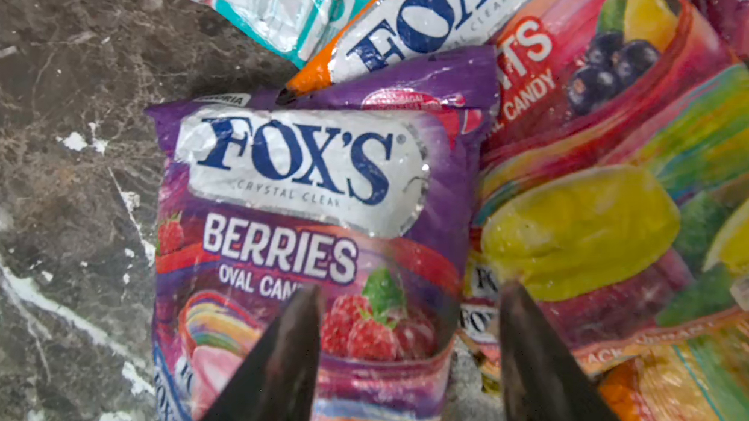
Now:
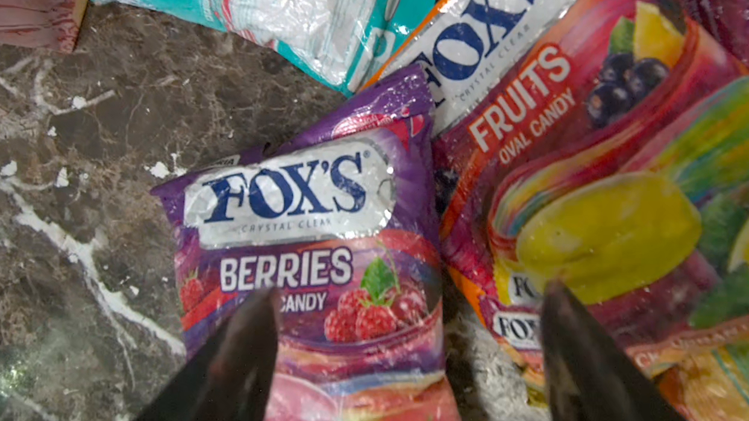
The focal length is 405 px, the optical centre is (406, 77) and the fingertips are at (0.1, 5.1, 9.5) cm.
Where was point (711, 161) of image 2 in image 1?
[697, 155]
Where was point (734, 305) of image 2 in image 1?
[705, 304]
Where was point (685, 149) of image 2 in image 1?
[670, 142]
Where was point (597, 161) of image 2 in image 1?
[575, 152]
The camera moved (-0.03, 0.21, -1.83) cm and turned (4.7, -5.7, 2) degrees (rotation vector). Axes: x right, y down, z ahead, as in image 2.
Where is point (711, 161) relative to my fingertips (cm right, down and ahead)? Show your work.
Same point in image 1: (697, 155)
Lens distortion: small
With the camera's turn undone = (697, 155) rotated by (-4.7, 5.7, -2) degrees = (773, 186)
Disparity in x = 773 - 711 = 62 px
Pixels from centre = 773 - 406 = 367 px
Depth = (focal length · move right - pixels from centre · move ahead) / disparity = (405 · (-0.03) - 367 · (-1.83)) / 62 = (-12.15 - (-671.61)) / 62 = 659.46 / 62 = 10.6 cm
Right of the camera ≈ 8.0 cm
Down from the camera ≈ 2.0 cm
From the fingertips = (right, down, depth) - fingertips = (8.0, 2.0, 10.6) - (0.1, 5.1, 9.5) = (7.9, -3.1, 1.1) cm
Would the fingertips close on that exact spot? no
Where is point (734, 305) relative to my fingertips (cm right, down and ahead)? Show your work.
Same point in image 1: (705, 304)
Lens distortion: small
With the camera's turn undone = (705, 304) rotated by (-4.7, 5.7, -2) degrees = (801, 360)
Disparity in x = 801 - 734 = 67 px
Pixels from centre = 801 - 406 = 395 px
Depth = (focal length · move right - pixels from centre · move ahead) / disparity = (405 · (-0.03) - 395 · (-1.83)) / 67 = (-12.15 - (-722.85)) / 67 = 710.7 / 67 = 10.6 cm
Right of the camera ≈ 8.6 cm
Down from the camera ≈ 5.6 cm
From the fingertips = (right, down, depth) - fingertips = (8.6, 5.6, 10.6) - (0.1, 5.1, 9.5) = (8.5, 0.5, 1.1) cm
Would the fingertips close on that exact spot? no
